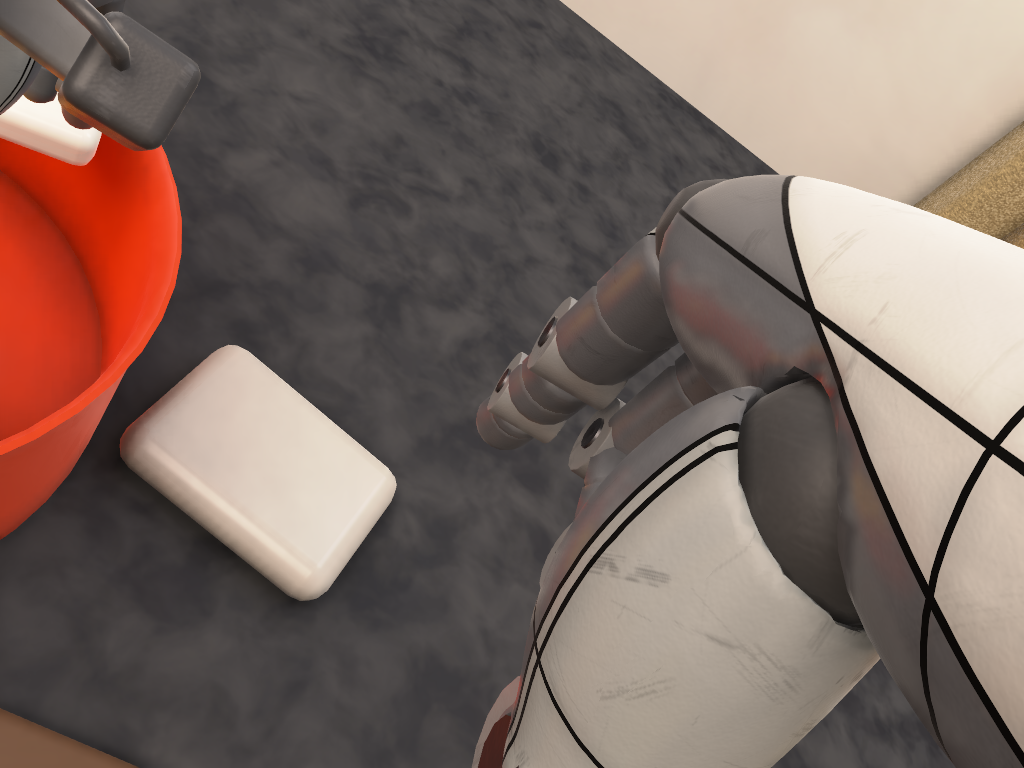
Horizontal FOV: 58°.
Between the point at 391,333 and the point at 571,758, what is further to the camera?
the point at 391,333

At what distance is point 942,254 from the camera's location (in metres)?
0.086

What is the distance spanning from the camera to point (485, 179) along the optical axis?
37.59 inches

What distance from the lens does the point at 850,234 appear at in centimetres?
9.7

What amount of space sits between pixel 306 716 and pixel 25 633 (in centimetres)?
16.4

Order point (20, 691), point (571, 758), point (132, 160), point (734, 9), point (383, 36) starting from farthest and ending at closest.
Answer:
1. point (734, 9)
2. point (383, 36)
3. point (132, 160)
4. point (20, 691)
5. point (571, 758)

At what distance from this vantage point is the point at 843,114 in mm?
1580

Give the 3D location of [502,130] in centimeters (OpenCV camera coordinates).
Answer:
(-1.0, -28.0, 102.2)

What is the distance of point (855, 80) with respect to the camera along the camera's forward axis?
1.536 metres

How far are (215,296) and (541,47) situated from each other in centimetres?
66.2

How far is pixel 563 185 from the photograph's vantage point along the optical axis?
3.389 feet

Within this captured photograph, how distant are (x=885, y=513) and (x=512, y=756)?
0.056m

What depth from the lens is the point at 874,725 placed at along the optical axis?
33.34 inches

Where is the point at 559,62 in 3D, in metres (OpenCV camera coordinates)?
(0.061, -0.410, 1.181)

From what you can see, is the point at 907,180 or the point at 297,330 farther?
the point at 907,180

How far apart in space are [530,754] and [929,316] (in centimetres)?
6.3

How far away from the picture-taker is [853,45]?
1.498 m

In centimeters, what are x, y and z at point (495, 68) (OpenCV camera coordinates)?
(-1.9, -36.9, 108.4)

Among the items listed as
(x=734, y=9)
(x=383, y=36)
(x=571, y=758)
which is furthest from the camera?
(x=734, y=9)

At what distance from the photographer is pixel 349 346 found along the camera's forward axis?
0.732 meters

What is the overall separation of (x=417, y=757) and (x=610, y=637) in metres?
0.540

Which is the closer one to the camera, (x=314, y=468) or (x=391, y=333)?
(x=314, y=468)

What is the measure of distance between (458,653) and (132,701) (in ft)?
0.710
